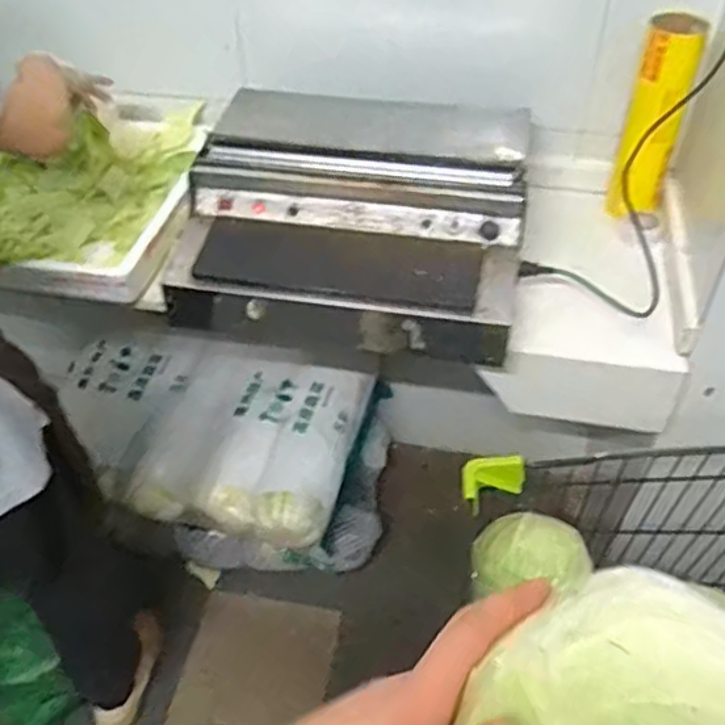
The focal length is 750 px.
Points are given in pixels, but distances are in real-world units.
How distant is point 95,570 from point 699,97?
1388mm

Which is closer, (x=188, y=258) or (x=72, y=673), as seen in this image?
(x=188, y=258)

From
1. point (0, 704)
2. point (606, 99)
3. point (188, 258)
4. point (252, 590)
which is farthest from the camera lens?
point (252, 590)

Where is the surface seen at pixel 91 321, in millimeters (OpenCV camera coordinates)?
(-581, -89, 1604)

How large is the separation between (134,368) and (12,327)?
0.833 feet

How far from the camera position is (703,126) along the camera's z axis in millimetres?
1195

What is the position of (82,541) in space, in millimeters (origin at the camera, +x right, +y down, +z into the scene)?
(-549, 351, 1465)

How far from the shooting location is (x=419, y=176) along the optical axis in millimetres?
1100

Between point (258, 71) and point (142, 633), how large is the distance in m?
1.146

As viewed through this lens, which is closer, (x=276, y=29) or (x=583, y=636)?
(x=583, y=636)

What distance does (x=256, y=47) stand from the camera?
134.9 cm

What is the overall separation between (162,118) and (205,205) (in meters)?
0.400

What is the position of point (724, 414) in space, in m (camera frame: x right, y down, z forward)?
(0.582, 0.083, 1.204)

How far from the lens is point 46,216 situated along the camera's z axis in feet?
4.059

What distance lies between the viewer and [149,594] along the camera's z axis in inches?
61.24

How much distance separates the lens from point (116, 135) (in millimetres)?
1420

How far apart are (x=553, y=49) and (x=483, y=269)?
1.574ft

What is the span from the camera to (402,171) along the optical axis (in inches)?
43.73

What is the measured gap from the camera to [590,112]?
4.057ft

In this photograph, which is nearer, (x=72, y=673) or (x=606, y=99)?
(x=606, y=99)

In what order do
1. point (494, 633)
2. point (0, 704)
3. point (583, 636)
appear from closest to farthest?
point (583, 636), point (494, 633), point (0, 704)

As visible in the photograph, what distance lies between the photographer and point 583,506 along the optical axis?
0.980 meters

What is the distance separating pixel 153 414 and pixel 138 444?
7.4cm
